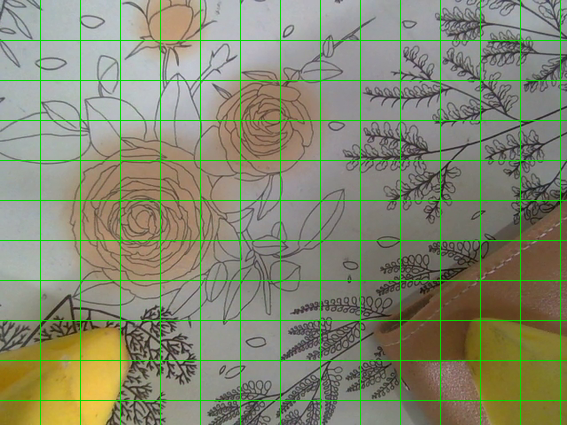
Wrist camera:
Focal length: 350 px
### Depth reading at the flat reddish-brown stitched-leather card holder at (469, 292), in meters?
0.095 metres

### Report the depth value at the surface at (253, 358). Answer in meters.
0.098 metres

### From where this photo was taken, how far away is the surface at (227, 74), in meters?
0.096 metres

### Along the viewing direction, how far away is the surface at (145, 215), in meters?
0.094 metres

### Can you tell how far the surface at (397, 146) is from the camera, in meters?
0.101 metres

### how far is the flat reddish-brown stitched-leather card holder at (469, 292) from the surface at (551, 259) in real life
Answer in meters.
0.026 metres

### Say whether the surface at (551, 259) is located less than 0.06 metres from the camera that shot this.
no

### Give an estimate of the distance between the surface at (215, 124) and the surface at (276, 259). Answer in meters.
0.042 metres

